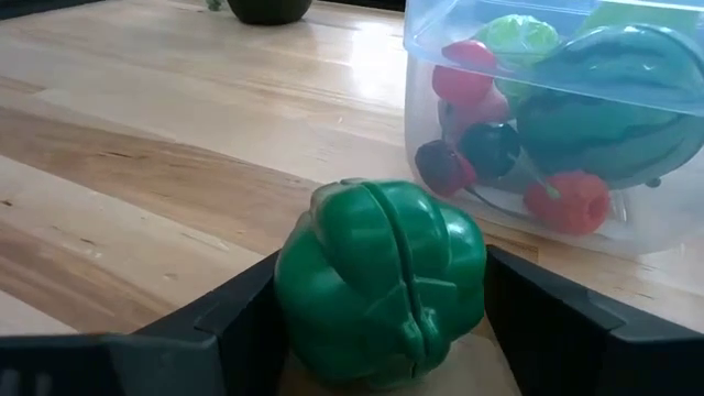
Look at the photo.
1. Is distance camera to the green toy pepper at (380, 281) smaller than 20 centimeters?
yes
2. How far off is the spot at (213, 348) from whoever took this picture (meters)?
In camera coordinates, the spot at (213, 348) has a depth of 0.057 meters.
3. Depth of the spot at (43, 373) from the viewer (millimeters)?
Relative to the camera, the spot at (43, 373) sits at a depth of 38 millimeters.
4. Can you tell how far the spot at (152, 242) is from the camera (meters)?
The z-distance from the camera to the spot at (152, 242) is 0.125 meters.
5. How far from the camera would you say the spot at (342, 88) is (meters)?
The z-distance from the camera to the spot at (342, 88) is 0.230 meters.
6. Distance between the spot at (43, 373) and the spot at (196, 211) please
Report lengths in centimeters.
The actual distance between the spot at (43, 373) and the spot at (196, 211) is close to 10.4 centimeters.
